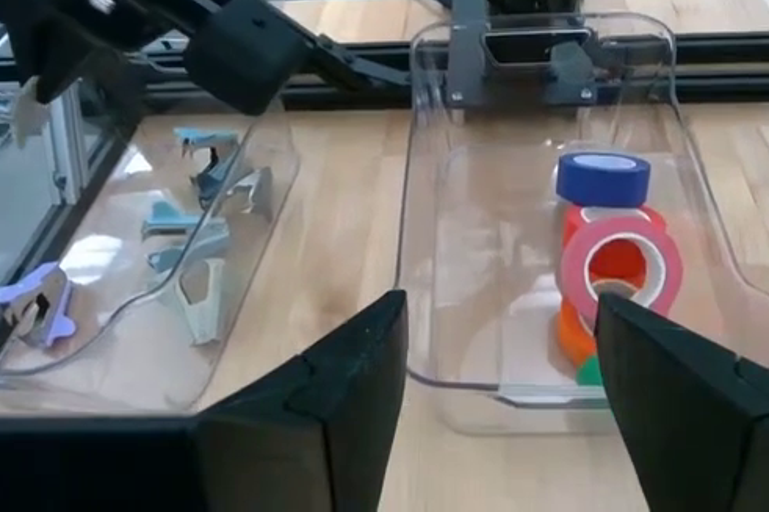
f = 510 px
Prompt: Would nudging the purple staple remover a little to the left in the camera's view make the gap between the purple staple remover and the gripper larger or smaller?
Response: Larger.

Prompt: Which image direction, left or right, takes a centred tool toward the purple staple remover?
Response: Left.

